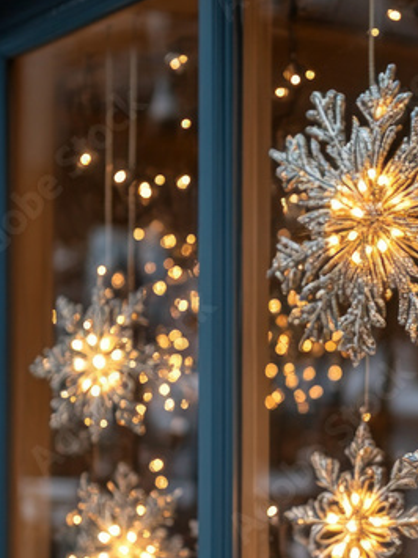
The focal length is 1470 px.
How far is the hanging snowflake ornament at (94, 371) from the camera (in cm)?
330.5
